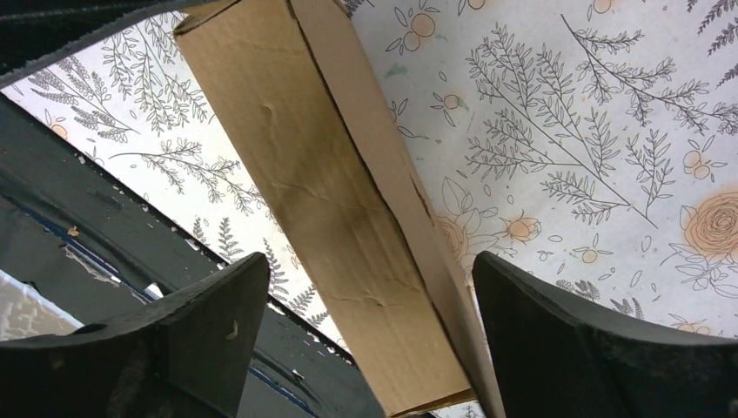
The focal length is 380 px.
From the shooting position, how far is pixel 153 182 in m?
0.246

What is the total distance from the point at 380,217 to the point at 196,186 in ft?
0.530

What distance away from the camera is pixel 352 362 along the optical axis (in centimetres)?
28.4

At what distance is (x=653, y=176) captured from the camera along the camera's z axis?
0.712 ft

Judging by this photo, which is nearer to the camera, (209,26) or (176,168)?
(209,26)

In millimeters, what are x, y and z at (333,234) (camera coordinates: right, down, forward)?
(-15, 8, 142)

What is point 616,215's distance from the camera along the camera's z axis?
8.93 inches

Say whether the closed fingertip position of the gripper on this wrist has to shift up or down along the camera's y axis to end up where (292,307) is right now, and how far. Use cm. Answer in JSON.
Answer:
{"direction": "down", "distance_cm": 5.0}

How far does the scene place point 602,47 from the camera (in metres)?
0.196

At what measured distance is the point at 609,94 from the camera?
0.669 ft

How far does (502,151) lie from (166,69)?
0.204m

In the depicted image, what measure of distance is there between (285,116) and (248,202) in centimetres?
13.1

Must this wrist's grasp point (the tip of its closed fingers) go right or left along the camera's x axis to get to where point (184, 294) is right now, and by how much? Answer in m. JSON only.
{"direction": "left", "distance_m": 0.049}

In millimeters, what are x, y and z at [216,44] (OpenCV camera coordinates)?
(-50, -53, 118)

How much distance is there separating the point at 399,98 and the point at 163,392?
0.594ft

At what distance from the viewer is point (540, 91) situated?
0.207 metres

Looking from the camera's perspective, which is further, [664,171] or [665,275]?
[665,275]

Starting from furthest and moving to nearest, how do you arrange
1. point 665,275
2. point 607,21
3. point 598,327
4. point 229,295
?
point 665,275, point 607,21, point 229,295, point 598,327

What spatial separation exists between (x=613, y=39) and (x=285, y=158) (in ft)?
0.599

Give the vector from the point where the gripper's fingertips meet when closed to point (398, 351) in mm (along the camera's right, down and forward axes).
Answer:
(11, 39, 7)

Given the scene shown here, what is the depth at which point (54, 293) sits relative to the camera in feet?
0.924

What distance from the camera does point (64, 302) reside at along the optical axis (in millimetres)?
284

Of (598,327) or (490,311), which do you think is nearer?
(598,327)

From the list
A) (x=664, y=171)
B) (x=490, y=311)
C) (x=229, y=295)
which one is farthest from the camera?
(x=664, y=171)

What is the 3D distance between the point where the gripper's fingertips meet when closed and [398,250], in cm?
1.5

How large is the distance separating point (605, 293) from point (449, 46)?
0.610 ft

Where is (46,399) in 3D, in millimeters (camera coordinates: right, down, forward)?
(-46, 26, 53)
